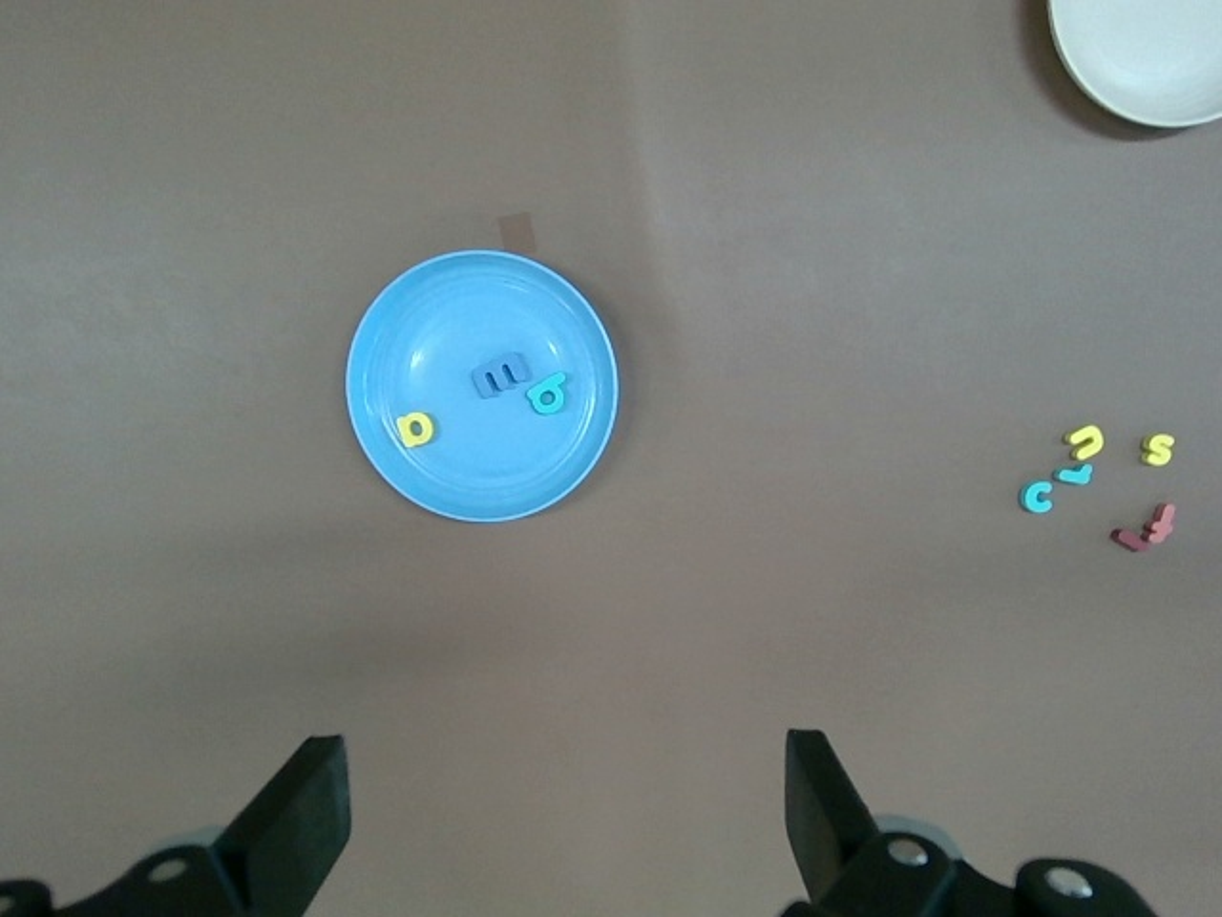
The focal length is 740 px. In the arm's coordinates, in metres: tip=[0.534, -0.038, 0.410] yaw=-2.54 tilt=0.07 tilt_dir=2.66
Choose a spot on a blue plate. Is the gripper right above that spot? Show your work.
Blue plate: pixel (482, 362)
Going straight down, the gripper lands at: (587, 474)
Error right in the picture ≈ -0.077 m
Error up in the picture ≈ 0.086 m
Picture right, in the arm's axes = (cos(yaw), sin(yaw)) = (cos(-2.54), sin(-2.54)) = (-0.824, -0.566)
Picture up, in the arm's axes = (-sin(yaw), cos(yaw)) = (0.566, -0.824)
Move = error right * picture right + error up * picture up = -0.077 * (-0.824, -0.566) + 0.086 * (0.566, -0.824) = (0.112, -0.027) m
New position = tip + move = (0.534, -0.038) + (0.112, -0.027) = (0.646, -0.065) m
Length of the move = sqrt(0.112^2 + (-0.027)^2) = 0.115 m
Lined up (within 0.02 m)? 0.115 >= 0.02, so no
